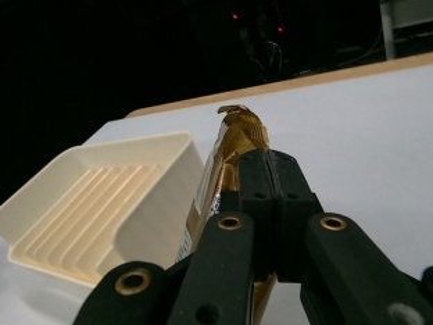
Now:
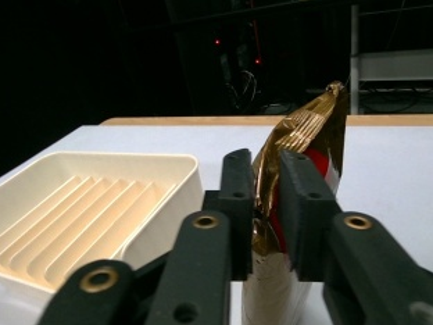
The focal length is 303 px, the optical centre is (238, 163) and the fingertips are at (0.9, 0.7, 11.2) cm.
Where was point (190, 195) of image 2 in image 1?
[187, 170]
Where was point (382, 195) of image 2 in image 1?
[405, 144]
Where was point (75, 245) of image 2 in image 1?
[87, 232]
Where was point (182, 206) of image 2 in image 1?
[178, 182]
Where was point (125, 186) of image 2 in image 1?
[133, 171]
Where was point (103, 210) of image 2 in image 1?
[115, 197]
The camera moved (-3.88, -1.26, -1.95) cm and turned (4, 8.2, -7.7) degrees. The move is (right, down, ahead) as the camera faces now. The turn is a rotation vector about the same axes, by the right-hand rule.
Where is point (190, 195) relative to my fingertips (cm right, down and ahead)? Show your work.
In image 1: (187, 170)
Lens distortion: small
Corrected for the turn = (187, 170) rotated by (-4, -8.2, 7.7) degrees = (139, 182)
Disparity in x = 139 - 190 = -51 px
Pixels from centre = 139 - 238 = -99 px
Depth = (focal length × move right - pixels from centre × move ahead) / disparity = (303 × (-3.88) - (-99) × (-1.95)) / (-51) = (-1175.64 - 193.05) / (-51) = -1368.69 / (-51) = 26.8 cm
Right of the camera = (x - centre x) × depth / focal length = (190 - 238) × 26.8 / 303 = -4.2 cm
Down from the camera = (y - centre y) × depth / focal length = (195 - 163) × 26.8 / 303 = 2.8 cm
Offset = (right, down, depth) - fingertips = (-4.2, 2.8, 26.8) - (0.9, 0.7, 11.2) = (-5.1, 2.1, 15.6) cm
Is that point where the fingertips would close? no
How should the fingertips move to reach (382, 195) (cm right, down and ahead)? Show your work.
In image 1: (405, 144)
Lens distortion: small
Corrected for the turn = (405, 144) rotated by (-4, -8.2, 7.7) degrees = (352, 184)
Disparity in x = 352 - 382 = -30 px
Pixels from centre = 352 - 238 = 114 px
Depth = (focal length × move right - pixels from centre × move ahead) / disparity = (303 × (-3.88) - 114 × (-1.95)) / (-30) = (-1175.64 - (-222.3)) / (-30) = -953.34 / (-30) = 31.8 cm
Right of the camera ≈ 15.3 cm
Down from the camera ≈ 3.3 cm
Offset = (right, down, depth) - fingertips = (15.3, 3.3, 31.8) - (0.9, 0.7, 11.2) = (14.4, 2.6, 20.6) cm
Is that point where the fingertips would close? no
